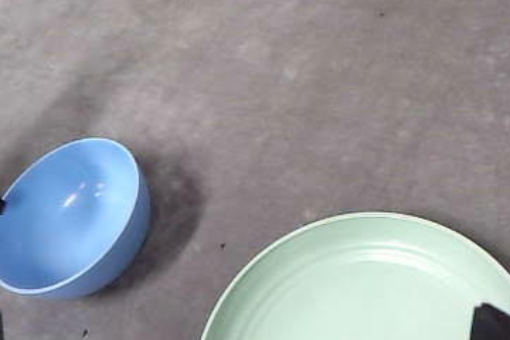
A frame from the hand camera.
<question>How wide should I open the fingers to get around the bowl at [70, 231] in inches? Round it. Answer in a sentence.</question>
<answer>The bowl at [70, 231] has a width of 5 in.</answer>
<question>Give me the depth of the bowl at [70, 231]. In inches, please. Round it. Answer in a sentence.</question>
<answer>The depth of the bowl at [70, 231] is 20 in.</answer>
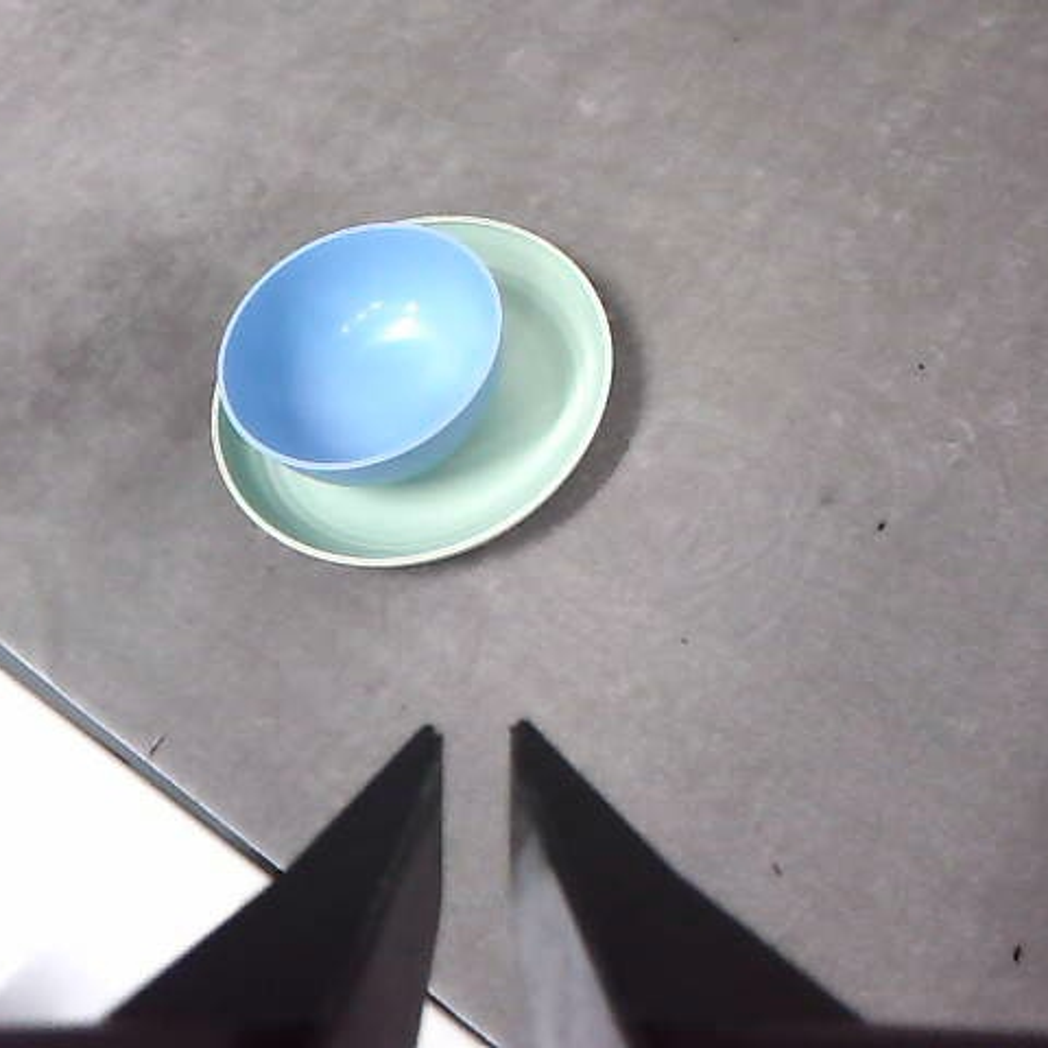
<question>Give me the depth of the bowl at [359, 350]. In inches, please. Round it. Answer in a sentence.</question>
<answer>The depth of the bowl at [359, 350] is 19 in.</answer>
